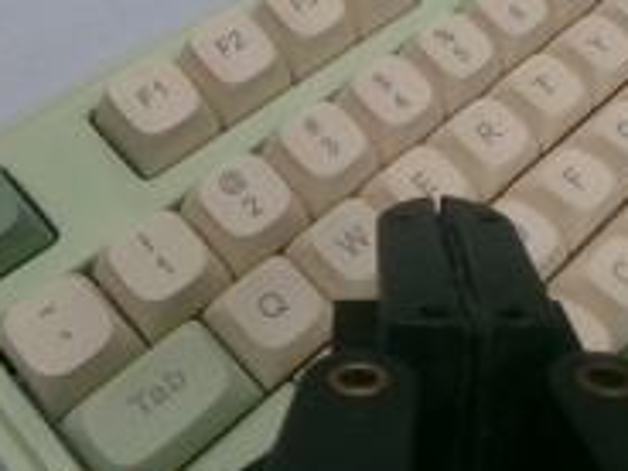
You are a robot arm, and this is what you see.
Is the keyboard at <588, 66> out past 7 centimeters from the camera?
yes

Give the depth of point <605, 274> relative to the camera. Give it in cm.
13.3 centimeters

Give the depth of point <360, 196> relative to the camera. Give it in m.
0.141 meters

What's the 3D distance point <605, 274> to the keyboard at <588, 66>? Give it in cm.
5.1 centimeters

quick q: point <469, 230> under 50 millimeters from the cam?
no

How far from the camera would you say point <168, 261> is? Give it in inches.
5.0 inches

